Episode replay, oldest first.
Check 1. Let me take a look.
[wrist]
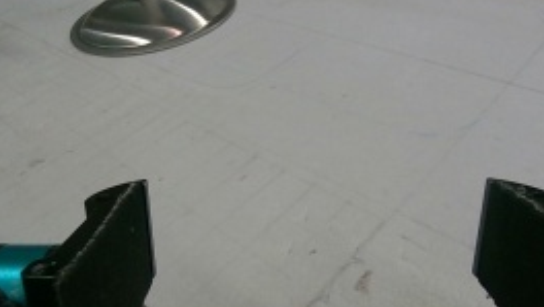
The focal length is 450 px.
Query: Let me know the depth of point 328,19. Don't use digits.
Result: thirty-six centimetres
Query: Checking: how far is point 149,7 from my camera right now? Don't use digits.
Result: thirty-nine centimetres
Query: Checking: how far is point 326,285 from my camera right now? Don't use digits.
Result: seventeen centimetres
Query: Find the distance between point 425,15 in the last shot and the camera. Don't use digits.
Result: thirty-four centimetres
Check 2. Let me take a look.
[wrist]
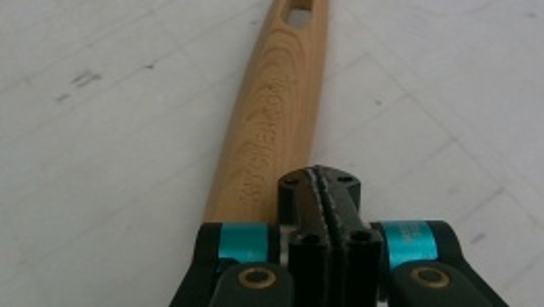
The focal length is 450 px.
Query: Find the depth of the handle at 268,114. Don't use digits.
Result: eleven centimetres
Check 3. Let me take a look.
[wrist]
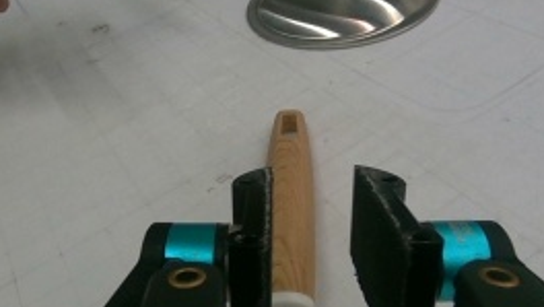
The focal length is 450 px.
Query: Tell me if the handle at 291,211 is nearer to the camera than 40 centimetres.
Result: yep
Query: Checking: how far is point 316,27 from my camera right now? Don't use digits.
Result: thirty-two centimetres
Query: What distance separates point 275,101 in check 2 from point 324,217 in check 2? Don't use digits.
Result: four centimetres
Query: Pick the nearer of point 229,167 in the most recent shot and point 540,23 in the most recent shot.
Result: point 229,167 in the most recent shot
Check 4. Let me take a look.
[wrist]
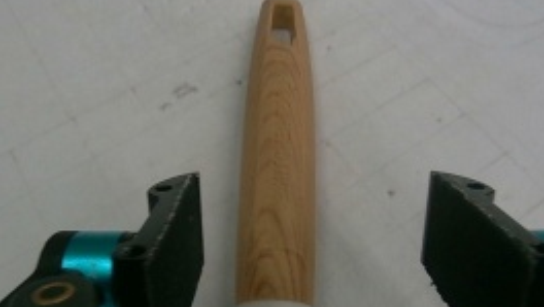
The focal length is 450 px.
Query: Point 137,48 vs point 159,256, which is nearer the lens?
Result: point 159,256
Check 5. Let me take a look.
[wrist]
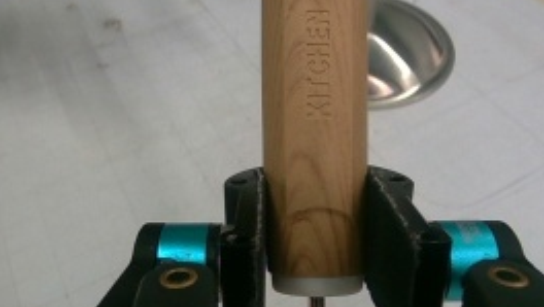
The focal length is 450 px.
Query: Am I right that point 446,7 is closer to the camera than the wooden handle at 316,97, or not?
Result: nope
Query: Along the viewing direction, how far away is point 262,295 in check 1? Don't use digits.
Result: seventeen centimetres
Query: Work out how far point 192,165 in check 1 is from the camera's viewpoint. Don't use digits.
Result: twenty-four centimetres
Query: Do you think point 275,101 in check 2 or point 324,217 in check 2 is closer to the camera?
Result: point 324,217 in check 2
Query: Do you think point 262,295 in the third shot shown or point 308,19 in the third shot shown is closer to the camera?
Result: point 262,295 in the third shot shown
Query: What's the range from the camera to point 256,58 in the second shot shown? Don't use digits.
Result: thirteen centimetres
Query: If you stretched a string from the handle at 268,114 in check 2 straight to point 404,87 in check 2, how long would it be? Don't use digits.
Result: six centimetres
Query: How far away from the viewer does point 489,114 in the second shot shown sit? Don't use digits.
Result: fourteen centimetres
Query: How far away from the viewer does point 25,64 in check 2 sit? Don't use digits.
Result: fifteen centimetres
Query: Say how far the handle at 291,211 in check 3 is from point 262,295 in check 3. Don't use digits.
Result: eleven centimetres
